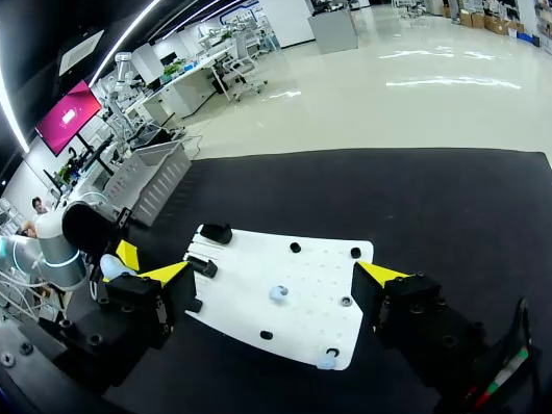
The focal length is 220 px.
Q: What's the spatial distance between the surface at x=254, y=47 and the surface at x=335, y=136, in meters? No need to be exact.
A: Looks like 4.00 m.
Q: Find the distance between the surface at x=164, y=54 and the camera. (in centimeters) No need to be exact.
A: Maybe 453 cm.
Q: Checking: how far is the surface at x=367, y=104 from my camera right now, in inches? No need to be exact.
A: Roughly 67 in.
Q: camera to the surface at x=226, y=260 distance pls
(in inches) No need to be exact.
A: Maybe 13 in.
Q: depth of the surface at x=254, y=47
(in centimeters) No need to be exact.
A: The camera is 400 cm from the surface at x=254, y=47.
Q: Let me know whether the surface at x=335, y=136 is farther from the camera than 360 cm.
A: No
